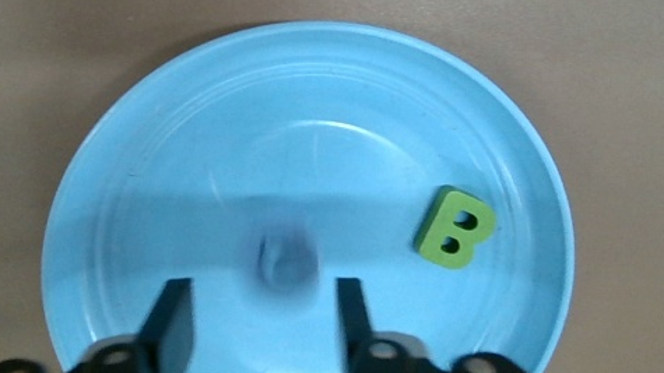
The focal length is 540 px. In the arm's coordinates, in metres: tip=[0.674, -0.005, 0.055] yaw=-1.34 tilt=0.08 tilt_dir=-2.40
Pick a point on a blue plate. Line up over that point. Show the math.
Blue plate: pixel (197, 136)
Spot straight below the gripper: (264, 238)
Gap right in the image ≈ -0.023 m
Gap up in the image ≈ 0.042 m
Image right, in the arm's axes = (cos(yaw), sin(yaw)) = (cos(-1.34), sin(-1.34)) = (0.229, -0.973)
Image up, in the arm's axes = (-sin(yaw), cos(yaw)) = (0.973, 0.229)
Move = gap right · image right + gap up · image up = -0.023 · (0.229, -0.973) + 0.042 · (0.973, 0.229) = (0.036, 0.032) m
New position = tip + move = (0.674, -0.005) + (0.036, 0.032) = (0.710, 0.027) m
Distance to move = √(0.036² + 0.032²) = 0.048 m
Lined up already (within 0.02 m)? 0.048 ≥ 0.02, so no
